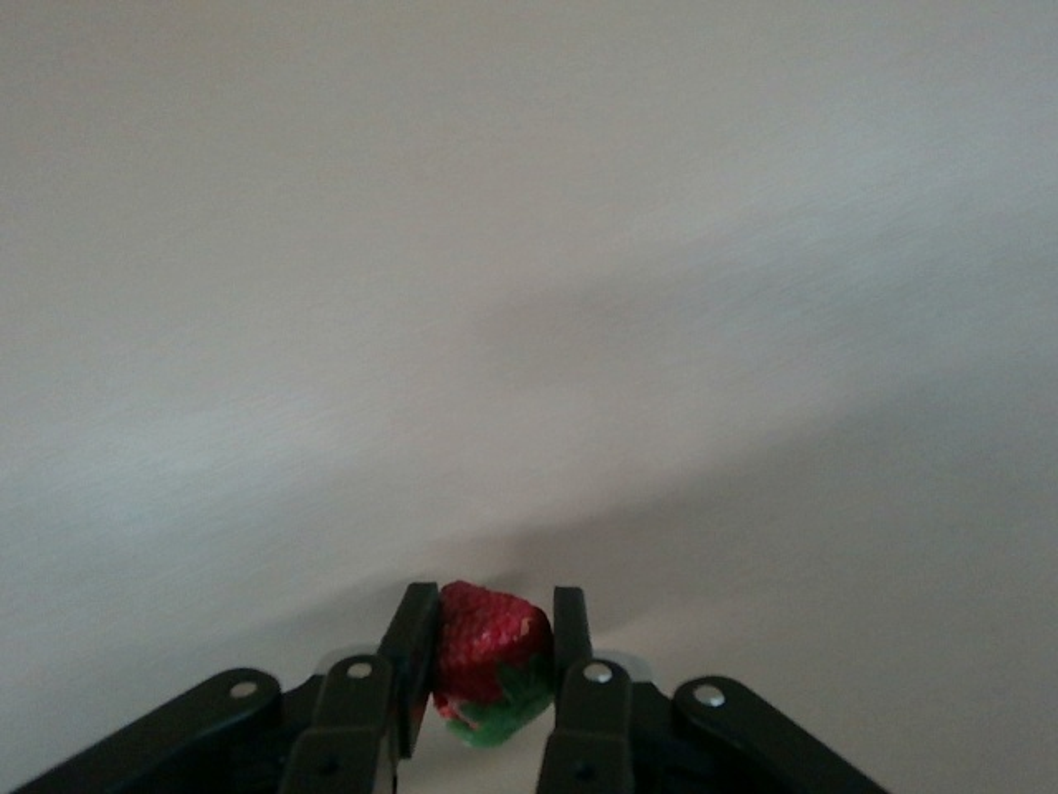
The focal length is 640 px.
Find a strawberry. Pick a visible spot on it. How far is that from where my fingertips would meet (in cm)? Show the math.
Where the fingertips would meet: at (494, 646), depth ≈ 16.4 cm
Strawberry: at (493, 674), depth ≈ 13.6 cm
Ahead = object depth - fingertip depth = 13.6 - 16.4 = -2.8 cm
Right of the fingertips ≈ 0.2 cm
Down from the fingertips ≈ -0.5 cm
Straight-line distance = √(ahead² + right² + down²) = √((-2.8)² + 0.2² + (-0.5)²) = 2.9 cm
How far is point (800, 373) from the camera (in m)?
0.193
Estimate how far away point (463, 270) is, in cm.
19.0
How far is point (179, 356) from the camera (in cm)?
18.9
